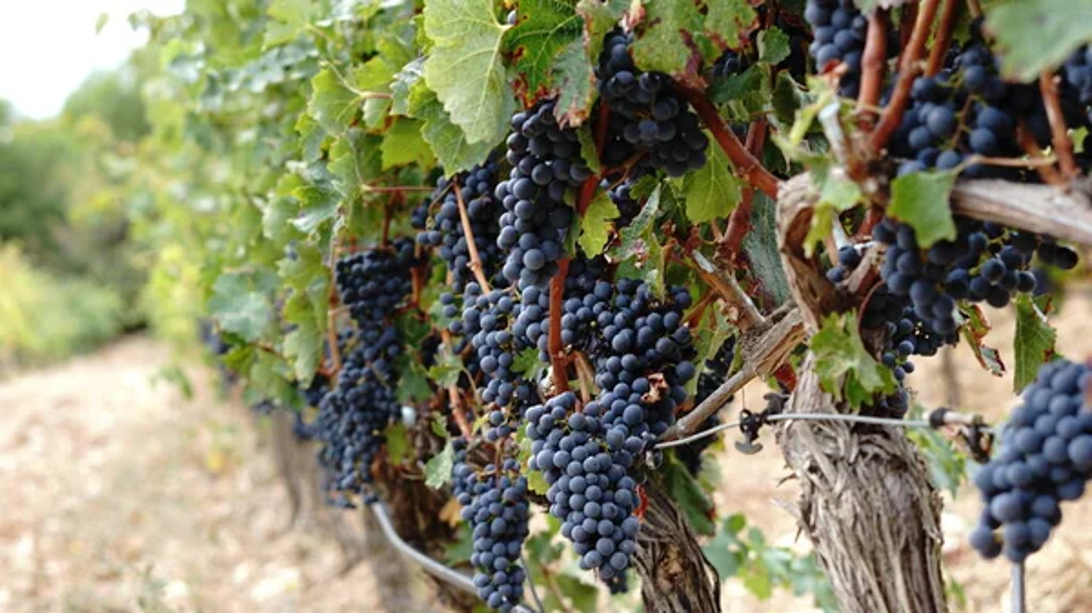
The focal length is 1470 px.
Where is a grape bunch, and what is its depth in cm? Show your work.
Pixel: (614, 419)
Opposite edges: (581, 564), (650, 288)
Size in the image = √((650 - 581)² + (564 - 288)²) = 284 px
Physical size ≈ 18.5 cm
Distance = focal length × physical size / size in the image = 1470 × 18.5 / 284 = 95.8 cm
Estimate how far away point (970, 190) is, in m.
0.755
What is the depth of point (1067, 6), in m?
0.666
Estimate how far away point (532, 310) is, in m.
0.991
